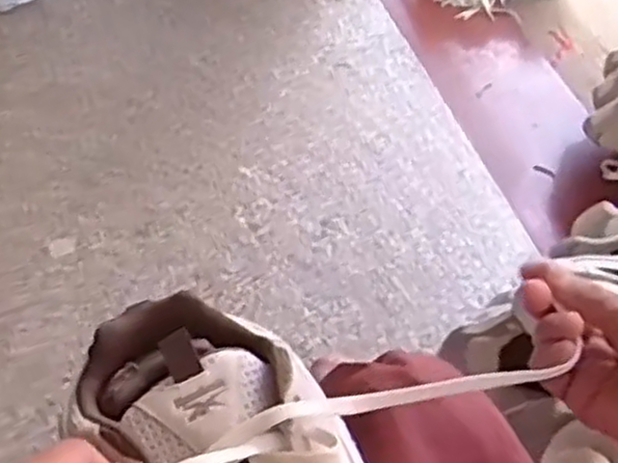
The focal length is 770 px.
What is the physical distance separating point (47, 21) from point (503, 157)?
2.716ft

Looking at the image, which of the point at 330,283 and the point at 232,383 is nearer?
the point at 232,383

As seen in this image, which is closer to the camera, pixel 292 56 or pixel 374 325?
pixel 374 325

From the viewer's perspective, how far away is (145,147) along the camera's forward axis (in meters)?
1.152

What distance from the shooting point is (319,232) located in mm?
1090

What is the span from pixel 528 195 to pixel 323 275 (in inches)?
17.77

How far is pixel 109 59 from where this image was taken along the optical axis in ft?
4.162

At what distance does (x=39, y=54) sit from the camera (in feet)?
4.111

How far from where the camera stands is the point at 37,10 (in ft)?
4.390

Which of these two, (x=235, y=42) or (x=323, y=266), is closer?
(x=323, y=266)

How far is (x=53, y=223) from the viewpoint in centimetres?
104.9

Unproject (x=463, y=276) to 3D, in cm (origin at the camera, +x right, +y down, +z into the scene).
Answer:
(21.0, 6.1, 106.8)

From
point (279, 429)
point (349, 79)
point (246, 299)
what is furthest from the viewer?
point (349, 79)

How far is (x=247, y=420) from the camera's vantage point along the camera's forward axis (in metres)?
0.358

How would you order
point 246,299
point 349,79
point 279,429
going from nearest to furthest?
point 279,429 < point 246,299 < point 349,79

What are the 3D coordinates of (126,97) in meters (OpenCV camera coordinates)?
(-0.295, -0.217, 1.224)

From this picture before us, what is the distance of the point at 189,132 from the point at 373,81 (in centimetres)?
32.4

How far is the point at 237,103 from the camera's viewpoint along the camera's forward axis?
48.48 inches

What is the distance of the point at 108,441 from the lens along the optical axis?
34.9 cm

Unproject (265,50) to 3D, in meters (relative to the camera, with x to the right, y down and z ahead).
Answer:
(-0.077, -0.316, 1.329)

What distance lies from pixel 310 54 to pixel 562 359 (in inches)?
39.34

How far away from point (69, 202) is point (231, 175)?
0.235 m

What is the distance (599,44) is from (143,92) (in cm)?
91.2
